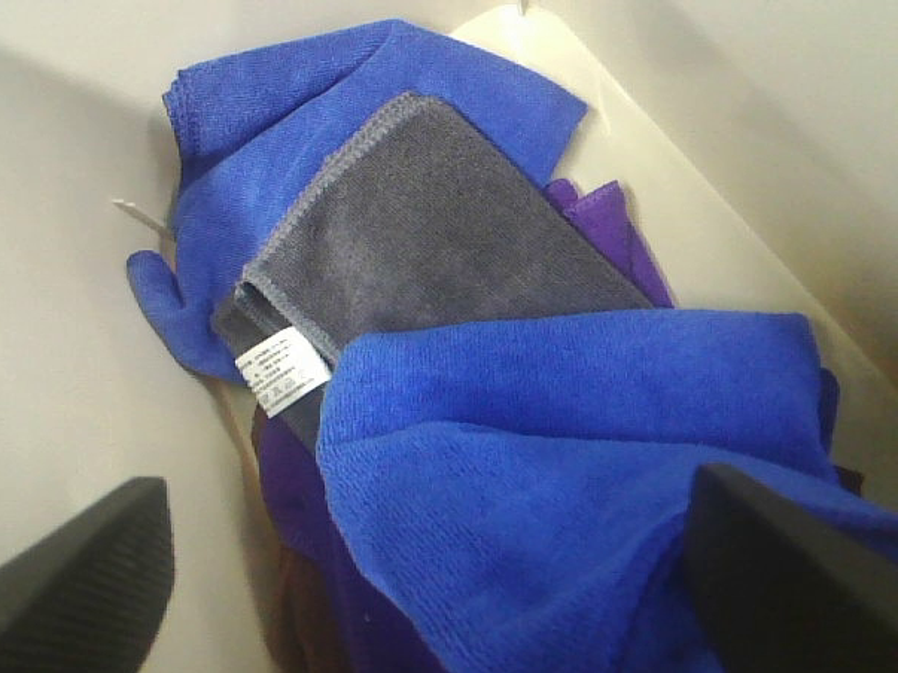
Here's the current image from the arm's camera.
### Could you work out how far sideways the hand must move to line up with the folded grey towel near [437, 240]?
Looks like 0.8 centimetres right.

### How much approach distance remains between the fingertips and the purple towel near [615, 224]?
Looks like 15.7 centimetres.

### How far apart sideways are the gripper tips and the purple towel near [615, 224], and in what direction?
My estimate is 7.2 centimetres right.

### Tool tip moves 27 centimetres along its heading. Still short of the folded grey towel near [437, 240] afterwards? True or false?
false

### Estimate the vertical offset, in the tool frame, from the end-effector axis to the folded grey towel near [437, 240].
Moving 1.4 centimetres up aligns it.

